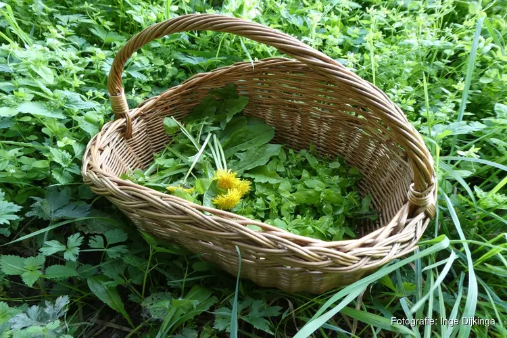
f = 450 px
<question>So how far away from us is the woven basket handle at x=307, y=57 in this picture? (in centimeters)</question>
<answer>57.1 centimeters</answer>
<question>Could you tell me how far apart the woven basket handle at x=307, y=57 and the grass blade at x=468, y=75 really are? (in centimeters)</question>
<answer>33.2 centimeters</answer>
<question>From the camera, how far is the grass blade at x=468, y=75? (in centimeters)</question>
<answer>74.0 centimeters</answer>
